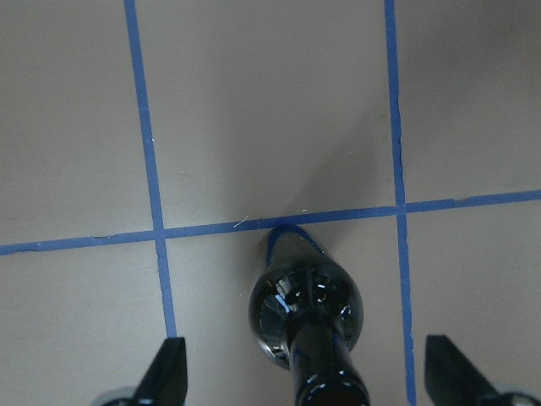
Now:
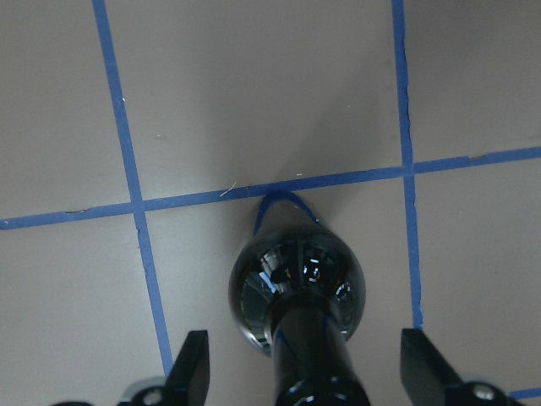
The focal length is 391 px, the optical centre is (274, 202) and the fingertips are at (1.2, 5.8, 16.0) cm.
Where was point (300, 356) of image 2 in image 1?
[313, 361]
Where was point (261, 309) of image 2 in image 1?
[277, 326]
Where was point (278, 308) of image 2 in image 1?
[292, 324]
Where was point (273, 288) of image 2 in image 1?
[287, 308]
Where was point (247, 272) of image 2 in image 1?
[264, 295]
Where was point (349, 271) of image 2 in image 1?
[350, 296]
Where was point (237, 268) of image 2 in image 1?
[256, 291]
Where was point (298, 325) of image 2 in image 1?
[310, 337]
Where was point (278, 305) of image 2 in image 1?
[292, 322]
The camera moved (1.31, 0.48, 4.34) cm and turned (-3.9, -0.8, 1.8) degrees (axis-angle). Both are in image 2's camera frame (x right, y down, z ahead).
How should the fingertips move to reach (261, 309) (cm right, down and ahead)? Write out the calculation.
In image 1: (277, 326)
Lens distortion: small
Corrected for the turn = (277, 326) rotated by (3.9, 0.8, -1.8) degrees = (286, 297)
Disparity in x = 286 - 261 = 25 px
Pixels from centre = 286 - 274 = 12 px
Depth = (focal length * move right - pixels from centre * move ahead) / disparity = (391 * 1.31 - 12 * 4.34) / 25 = (512.21 - 52.08) / 25 = 460.13 / 25 = 18.4 cm
Right of the camera = (x - centre x) * depth / focal length = (261 - 274) * 18.4 / 391 = -0.6 cm
Down from the camera = (y - centre y) * depth / focal length = (309 - 202) * 18.4 / 391 = 5.0 cm
From the fingertips = (right, down, depth) - fingertips = (-0.6, 5.0, 18.4) - (1.2, 5.8, 16.0) = (-1.8, -0.8, 2.4) cm
Between the fingers? no
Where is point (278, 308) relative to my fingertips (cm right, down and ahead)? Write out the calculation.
In image 1: (292, 324)
Lens distortion: small
Corrected for the turn = (292, 324) rotated by (3.9, 0.8, -1.8) degrees = (300, 295)
Disparity in x = 300 - 278 = 22 px
Pixels from centre = 300 - 274 = 26 px
Depth = (focal length * move right - pixels from centre * move ahead) / disparity = (391 * 1.31 - 26 * 4.34) / 22 = (512.21 - 112.84) / 22 = 399.37 / 22 = 18.2 cm
Right of the camera = (x - centre x) * depth / focal length = (278 - 274) * 18.2 / 391 = 0.2 cm
Down from the camera = (y - centre y) * depth / focal length = (308 - 202) * 18.2 / 391 = 4.9 cm
From the fingertips = (right, down, depth) - fingertips = (0.2, 4.9, 18.2) - (1.2, 5.8, 16.0) = (-1.0, -0.9, 2.2) cm
Between the fingers? no
